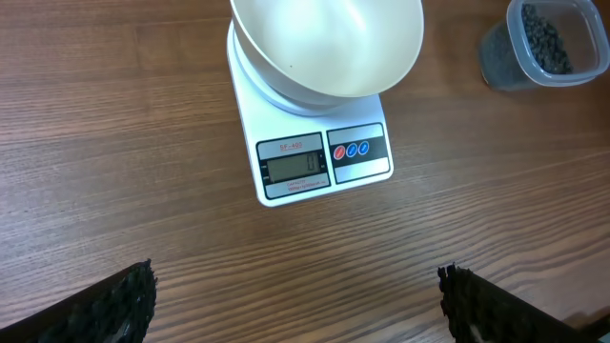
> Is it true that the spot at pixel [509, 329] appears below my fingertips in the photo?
yes
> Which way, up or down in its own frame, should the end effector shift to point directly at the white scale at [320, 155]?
down
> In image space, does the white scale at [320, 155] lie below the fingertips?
no
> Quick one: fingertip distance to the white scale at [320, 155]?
21.9cm
